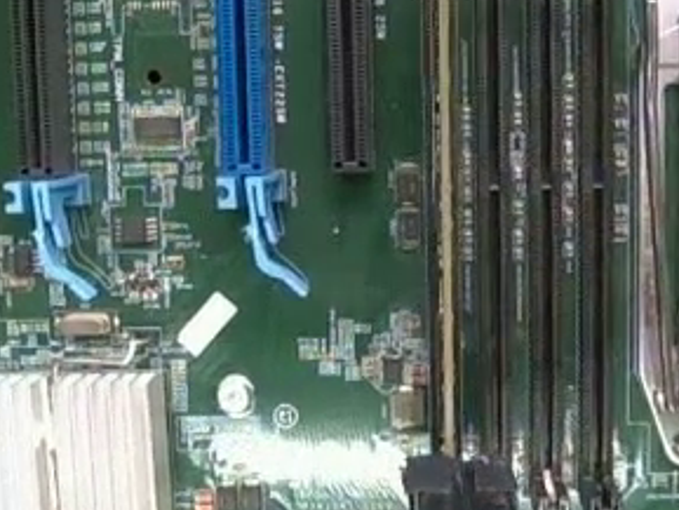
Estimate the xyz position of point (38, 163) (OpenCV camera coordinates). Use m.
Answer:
(-0.059, -0.018, 0.187)

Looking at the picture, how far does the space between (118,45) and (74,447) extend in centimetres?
8.2

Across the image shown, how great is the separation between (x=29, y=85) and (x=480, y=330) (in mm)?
102

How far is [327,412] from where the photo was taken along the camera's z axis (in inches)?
7.71

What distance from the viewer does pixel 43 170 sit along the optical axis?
18.4cm

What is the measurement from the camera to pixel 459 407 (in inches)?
7.50

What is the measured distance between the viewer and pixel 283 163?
189 millimetres

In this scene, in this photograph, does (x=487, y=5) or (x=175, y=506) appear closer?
(x=487, y=5)

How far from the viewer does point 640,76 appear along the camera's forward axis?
0.178 meters

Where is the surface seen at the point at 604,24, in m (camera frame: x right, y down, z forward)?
(0.052, -0.045, 0.176)

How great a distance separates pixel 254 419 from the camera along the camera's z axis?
198mm

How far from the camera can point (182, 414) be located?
0.652ft

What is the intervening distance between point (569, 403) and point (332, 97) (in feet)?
0.257

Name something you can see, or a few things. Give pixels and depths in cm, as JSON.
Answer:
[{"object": "ram", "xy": [438, 95], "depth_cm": 18.2}, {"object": "silver heatsink", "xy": [52, 478], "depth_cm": 19.7}]

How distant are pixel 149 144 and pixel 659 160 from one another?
0.337 feet

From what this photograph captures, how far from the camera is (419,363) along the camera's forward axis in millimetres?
192
